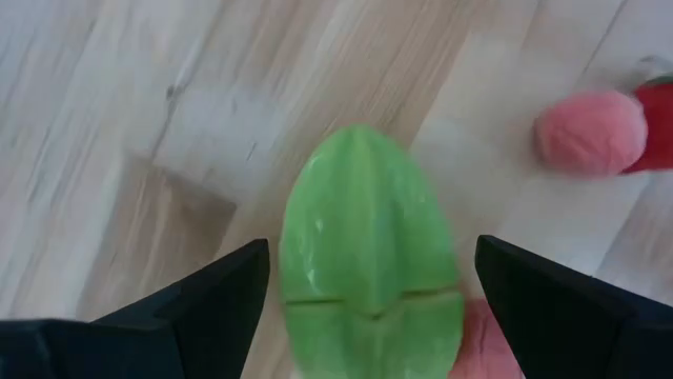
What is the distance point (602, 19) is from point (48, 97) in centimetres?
19.1

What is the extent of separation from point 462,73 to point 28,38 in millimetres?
142

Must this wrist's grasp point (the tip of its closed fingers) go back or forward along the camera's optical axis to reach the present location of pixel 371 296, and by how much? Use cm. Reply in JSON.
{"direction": "back", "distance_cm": 2.6}

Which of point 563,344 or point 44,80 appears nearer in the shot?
point 563,344

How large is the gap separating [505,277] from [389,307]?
0.03 meters

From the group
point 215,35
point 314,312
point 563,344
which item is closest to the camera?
point 563,344

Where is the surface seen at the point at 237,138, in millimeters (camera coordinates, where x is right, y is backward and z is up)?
(-35, -116, 19)

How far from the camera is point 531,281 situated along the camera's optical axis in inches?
3.09

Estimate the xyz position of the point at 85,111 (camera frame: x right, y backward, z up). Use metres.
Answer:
(-0.084, -0.111, 0.027)

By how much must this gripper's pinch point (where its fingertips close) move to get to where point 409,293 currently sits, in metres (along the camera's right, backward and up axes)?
(0.008, 0.021, -0.007)

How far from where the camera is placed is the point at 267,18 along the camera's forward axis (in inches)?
4.41

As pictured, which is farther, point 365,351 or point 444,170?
point 444,170

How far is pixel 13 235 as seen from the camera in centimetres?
11.4

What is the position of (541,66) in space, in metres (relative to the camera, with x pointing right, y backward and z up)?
(0.072, -0.120, 0.045)

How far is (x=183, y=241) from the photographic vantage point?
11.9 cm

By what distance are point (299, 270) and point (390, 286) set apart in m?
0.02

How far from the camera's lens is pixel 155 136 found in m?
0.11

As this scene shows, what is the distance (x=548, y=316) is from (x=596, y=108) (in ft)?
0.23

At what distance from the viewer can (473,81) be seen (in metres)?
0.12

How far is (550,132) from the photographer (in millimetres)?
113

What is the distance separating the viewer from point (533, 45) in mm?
119

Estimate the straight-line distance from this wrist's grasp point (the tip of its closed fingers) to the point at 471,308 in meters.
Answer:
0.04

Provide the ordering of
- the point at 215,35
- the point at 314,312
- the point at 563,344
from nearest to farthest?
the point at 563,344, the point at 314,312, the point at 215,35

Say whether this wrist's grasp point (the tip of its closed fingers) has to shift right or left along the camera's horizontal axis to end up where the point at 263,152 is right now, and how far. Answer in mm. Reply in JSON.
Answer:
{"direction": "left", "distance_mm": 36}

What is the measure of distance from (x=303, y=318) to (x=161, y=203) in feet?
0.21

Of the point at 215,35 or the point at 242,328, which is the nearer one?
the point at 242,328

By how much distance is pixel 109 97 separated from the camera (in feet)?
0.36
